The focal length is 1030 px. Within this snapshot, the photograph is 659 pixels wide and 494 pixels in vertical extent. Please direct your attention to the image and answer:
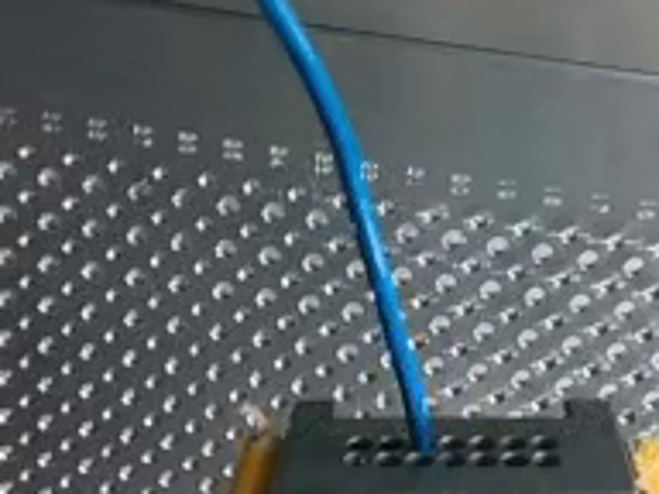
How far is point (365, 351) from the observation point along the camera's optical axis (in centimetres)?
46.9

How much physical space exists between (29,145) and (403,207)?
167mm

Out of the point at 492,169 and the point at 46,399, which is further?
the point at 46,399

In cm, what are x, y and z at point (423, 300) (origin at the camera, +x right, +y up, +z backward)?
(4.2, -2.4, -46.2)

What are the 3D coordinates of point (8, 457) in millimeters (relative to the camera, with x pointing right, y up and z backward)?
(-157, -104, -521)

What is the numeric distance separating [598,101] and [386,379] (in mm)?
155

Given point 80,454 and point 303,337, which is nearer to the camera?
point 303,337

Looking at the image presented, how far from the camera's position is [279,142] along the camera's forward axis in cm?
45.4

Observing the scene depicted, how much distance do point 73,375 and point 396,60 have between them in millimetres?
214

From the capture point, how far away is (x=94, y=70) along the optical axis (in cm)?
46.2

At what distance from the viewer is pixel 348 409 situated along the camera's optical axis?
1.570ft

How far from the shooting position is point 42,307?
494mm

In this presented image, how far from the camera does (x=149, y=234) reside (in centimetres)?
47.6

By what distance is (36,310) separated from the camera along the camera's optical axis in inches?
19.54

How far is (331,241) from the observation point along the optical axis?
0.461 m

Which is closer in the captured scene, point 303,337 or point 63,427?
point 303,337

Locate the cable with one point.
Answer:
[344,149]

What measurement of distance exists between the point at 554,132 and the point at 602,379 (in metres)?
0.113
